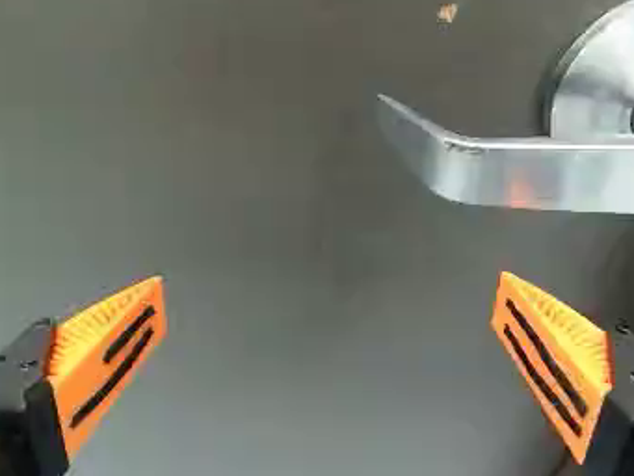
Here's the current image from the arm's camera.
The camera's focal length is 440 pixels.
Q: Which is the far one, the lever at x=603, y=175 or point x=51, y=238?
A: point x=51, y=238
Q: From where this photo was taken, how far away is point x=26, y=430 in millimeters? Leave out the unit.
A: 115
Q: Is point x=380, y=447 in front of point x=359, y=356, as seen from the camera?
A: No
